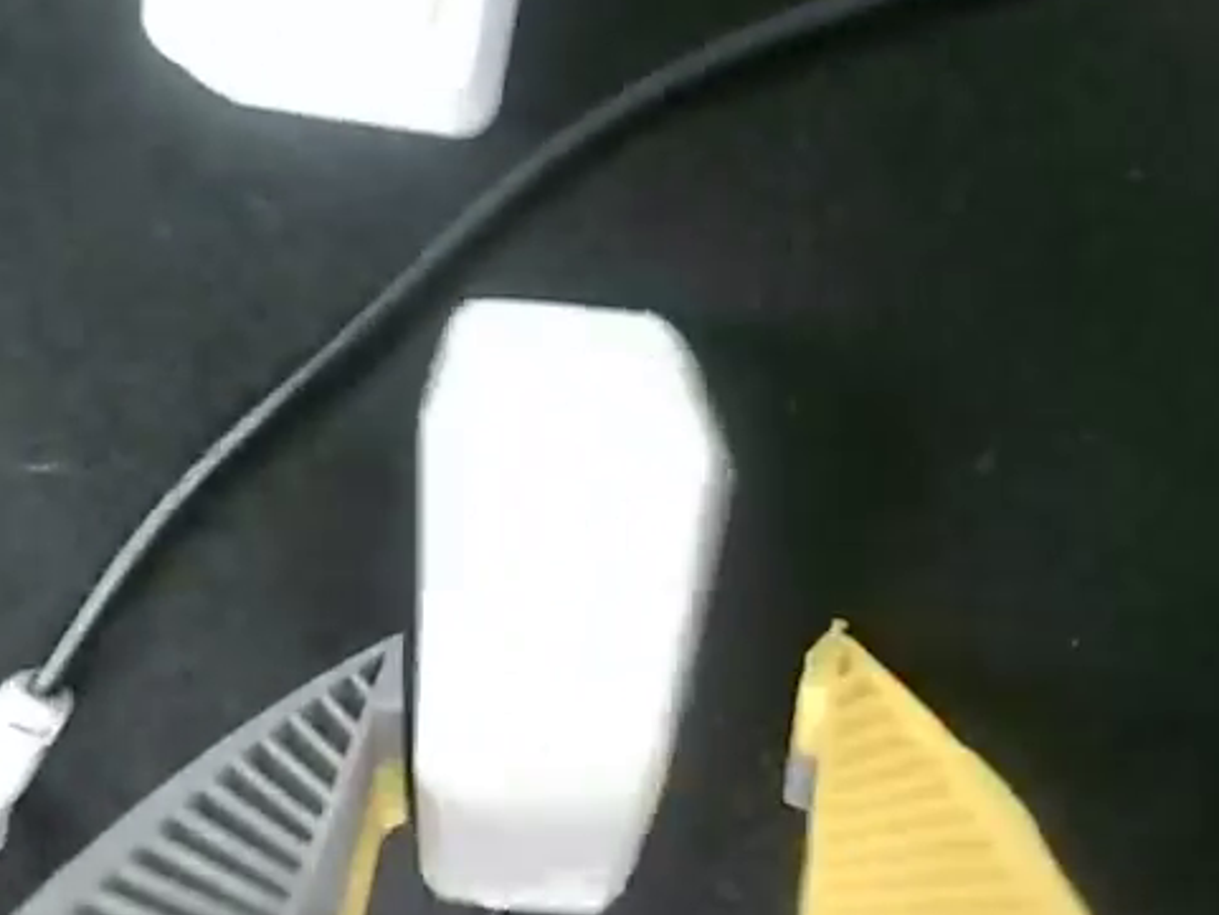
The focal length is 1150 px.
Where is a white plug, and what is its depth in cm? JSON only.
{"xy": [574, 470], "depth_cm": 8.3}
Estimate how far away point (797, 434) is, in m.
0.12
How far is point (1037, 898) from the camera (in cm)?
8.4
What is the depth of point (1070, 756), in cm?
11.6
